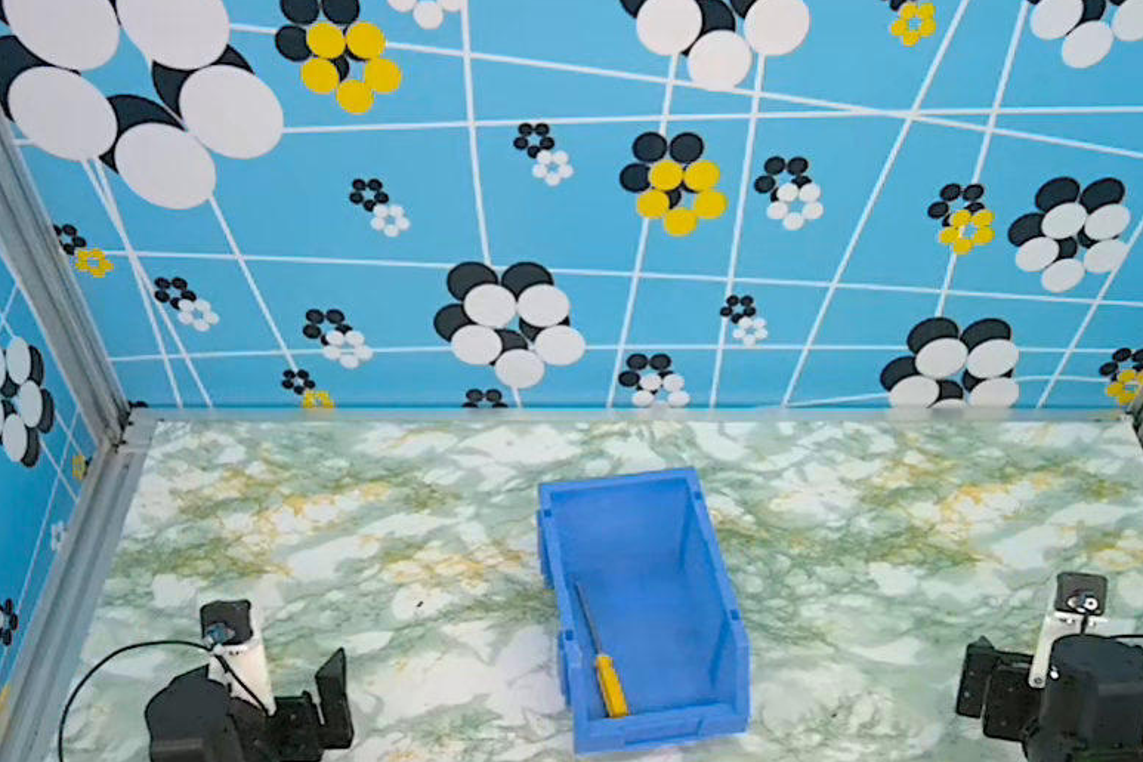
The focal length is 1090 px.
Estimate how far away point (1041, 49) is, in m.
0.941
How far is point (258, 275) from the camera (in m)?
1.133
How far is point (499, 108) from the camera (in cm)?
99.1
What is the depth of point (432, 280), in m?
1.133
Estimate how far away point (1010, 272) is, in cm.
110.8
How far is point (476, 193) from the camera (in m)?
1.057
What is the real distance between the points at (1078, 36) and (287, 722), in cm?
87.3
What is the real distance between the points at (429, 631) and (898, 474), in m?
0.528
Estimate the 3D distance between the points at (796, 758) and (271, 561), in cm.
55.0
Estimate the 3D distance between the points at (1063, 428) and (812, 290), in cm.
33.5
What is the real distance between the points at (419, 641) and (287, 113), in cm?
50.4
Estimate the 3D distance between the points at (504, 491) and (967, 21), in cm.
61.4
